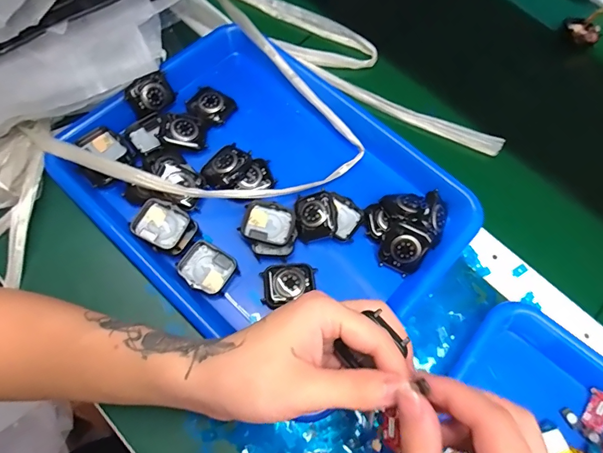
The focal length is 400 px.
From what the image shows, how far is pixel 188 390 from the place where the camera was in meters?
0.23

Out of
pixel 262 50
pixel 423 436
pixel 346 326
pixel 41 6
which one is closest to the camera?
pixel 423 436

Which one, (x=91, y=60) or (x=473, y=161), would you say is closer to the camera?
(x=91, y=60)

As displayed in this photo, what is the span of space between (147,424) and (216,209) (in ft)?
0.60

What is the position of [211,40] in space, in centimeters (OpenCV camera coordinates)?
(-9.4, -19.3, 41.9)

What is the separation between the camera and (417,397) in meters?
0.21

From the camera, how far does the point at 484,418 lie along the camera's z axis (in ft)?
0.61

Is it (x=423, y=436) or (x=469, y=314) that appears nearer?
(x=423, y=436)

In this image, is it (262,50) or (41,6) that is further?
(262,50)

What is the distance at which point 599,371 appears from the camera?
0.32 metres

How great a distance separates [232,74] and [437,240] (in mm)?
272

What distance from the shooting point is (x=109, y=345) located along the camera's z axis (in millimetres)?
246

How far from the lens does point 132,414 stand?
29.6cm

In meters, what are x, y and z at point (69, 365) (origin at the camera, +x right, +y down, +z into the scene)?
(-0.143, 0.086, 0.248)

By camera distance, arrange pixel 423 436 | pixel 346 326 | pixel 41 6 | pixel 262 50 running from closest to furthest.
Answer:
1. pixel 423 436
2. pixel 346 326
3. pixel 41 6
4. pixel 262 50

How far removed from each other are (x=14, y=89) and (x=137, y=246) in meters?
0.16

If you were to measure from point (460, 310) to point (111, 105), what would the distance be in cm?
36.9

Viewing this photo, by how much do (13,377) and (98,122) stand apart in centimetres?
22.6

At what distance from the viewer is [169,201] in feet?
1.16

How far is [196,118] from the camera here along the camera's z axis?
1.295 ft

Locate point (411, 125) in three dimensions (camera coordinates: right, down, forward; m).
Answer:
(0.118, -0.108, 0.432)

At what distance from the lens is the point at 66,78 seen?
0.34m

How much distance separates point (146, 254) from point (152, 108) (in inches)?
5.89
